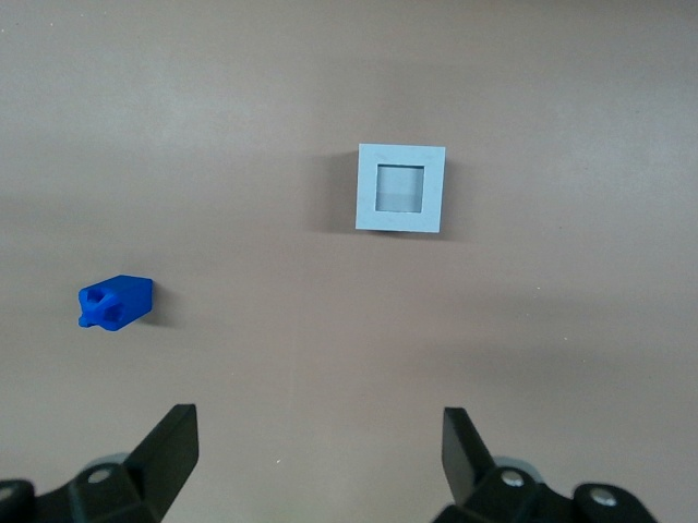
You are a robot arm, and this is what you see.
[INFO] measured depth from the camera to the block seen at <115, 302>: 47.7 cm
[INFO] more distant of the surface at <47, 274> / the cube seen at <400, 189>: the surface at <47, 274>
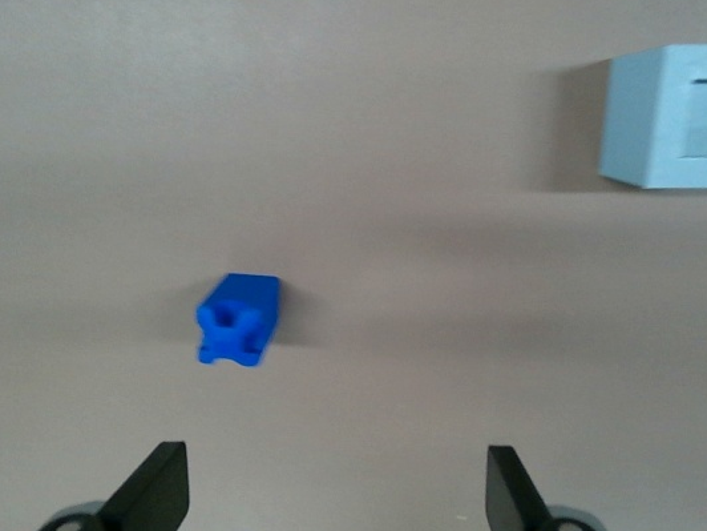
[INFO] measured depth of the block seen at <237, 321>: 37.2 cm
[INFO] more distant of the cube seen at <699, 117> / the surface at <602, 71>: the surface at <602, 71>
